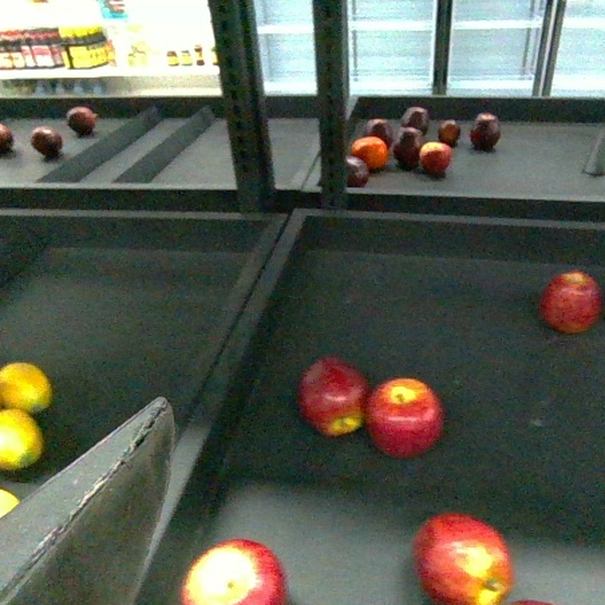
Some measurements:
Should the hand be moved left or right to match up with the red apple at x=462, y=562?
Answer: right
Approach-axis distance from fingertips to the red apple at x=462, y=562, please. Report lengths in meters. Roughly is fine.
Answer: 0.19 meters
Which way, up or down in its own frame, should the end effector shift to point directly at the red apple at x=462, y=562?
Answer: down
